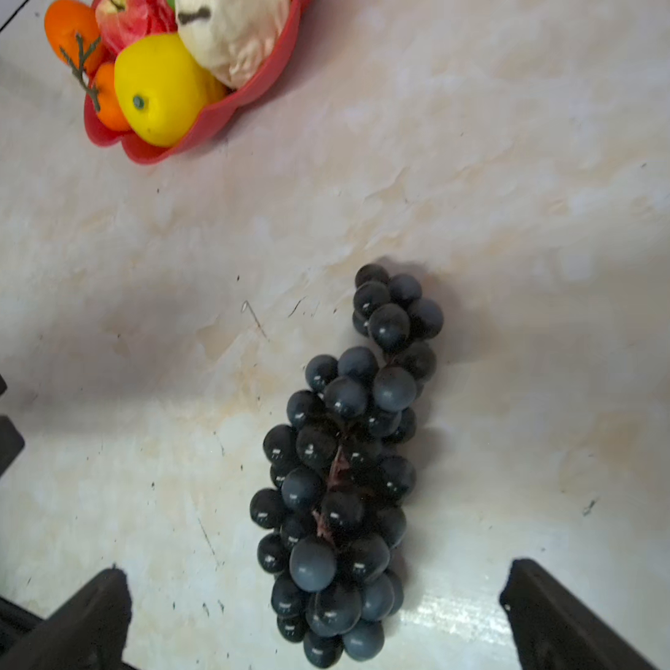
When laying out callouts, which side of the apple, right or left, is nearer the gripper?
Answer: right
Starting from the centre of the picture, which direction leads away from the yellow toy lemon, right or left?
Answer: right
